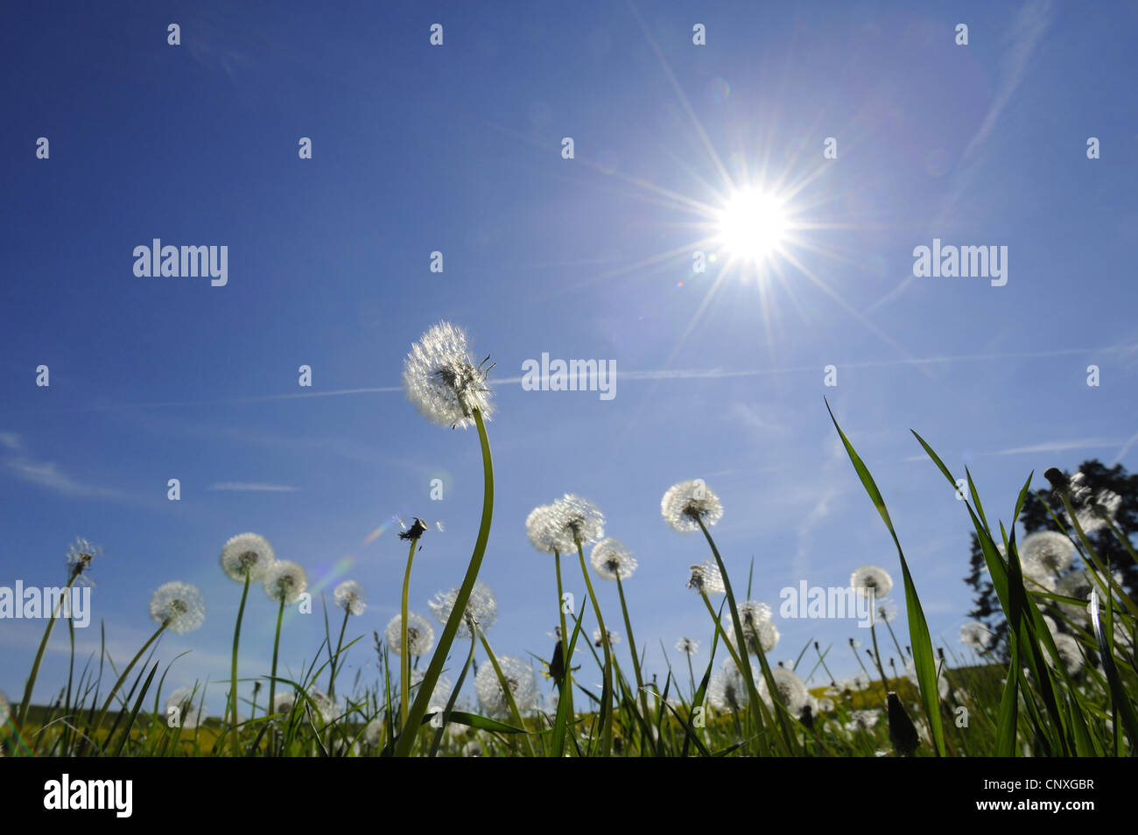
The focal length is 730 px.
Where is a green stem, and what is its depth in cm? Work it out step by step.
Position in the image: (460, 603)
Edges: (409, 754), (481, 412)
Size in the image = sqrt((481 - 409)^2 + (754 - 412)^2) = 349 px
Actual size ≈ 17.0 cm
Depth = focal length * actual size / size in the image = 730 * 17.0 / 349 = 35.6 cm
